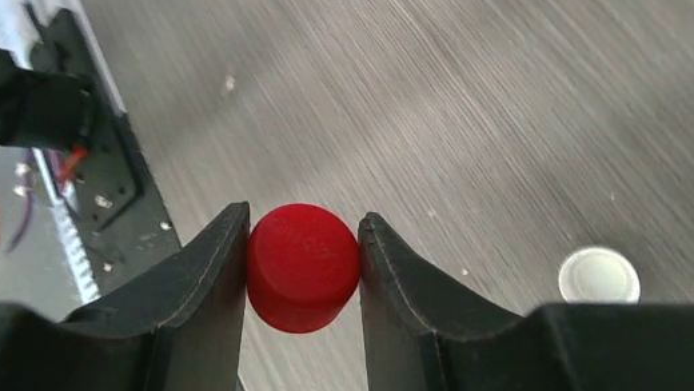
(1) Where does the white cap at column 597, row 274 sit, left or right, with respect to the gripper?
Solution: right
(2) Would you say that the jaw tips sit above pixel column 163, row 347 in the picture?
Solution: yes
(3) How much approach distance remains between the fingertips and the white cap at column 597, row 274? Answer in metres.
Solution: approximately 0.023 metres
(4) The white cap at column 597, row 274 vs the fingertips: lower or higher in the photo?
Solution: lower
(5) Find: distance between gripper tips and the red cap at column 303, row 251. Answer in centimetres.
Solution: approximately 1.9 centimetres
